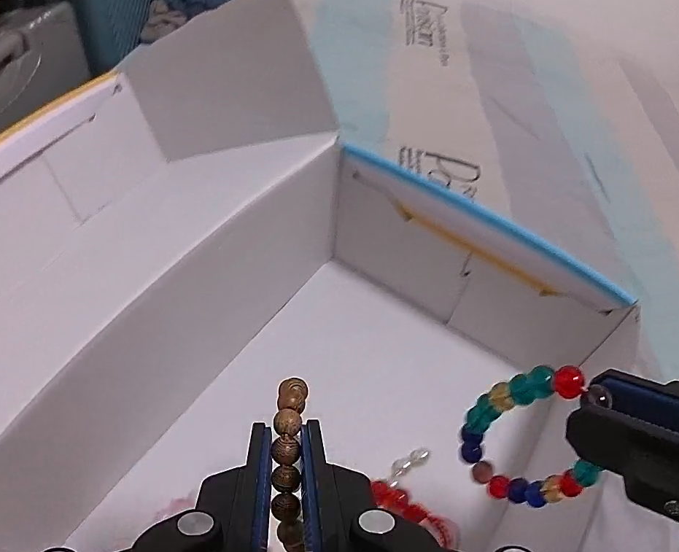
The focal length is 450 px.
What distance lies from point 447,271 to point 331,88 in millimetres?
407

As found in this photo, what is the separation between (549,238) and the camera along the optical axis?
1.521 ft

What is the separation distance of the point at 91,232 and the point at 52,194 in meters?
0.056

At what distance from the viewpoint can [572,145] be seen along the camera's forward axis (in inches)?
24.62

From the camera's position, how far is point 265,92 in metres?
0.315

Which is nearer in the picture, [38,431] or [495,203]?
[38,431]

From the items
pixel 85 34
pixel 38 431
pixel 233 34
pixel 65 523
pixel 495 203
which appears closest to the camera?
pixel 38 431

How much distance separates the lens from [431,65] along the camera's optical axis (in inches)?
28.42

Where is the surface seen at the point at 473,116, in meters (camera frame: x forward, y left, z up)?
(0.623, -0.204, 0.241)

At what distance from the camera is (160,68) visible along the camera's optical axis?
36.1 centimetres

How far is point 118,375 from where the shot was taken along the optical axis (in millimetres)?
207

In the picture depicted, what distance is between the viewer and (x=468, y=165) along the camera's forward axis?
533mm

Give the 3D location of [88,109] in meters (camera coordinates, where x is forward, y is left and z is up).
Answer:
(0.363, 0.234, 0.170)

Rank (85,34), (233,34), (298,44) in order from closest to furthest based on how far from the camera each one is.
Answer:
(298,44) → (233,34) → (85,34)

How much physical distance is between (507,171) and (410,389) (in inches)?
13.89

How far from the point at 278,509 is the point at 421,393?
0.222m

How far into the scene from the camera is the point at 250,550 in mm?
69

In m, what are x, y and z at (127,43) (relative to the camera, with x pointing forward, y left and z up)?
(0.715, 0.388, 0.467)

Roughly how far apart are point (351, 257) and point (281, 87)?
0.149 metres

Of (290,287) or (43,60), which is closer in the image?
(290,287)

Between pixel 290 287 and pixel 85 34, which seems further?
pixel 85 34

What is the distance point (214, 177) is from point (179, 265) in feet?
0.436

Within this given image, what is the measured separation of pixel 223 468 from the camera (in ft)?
0.859
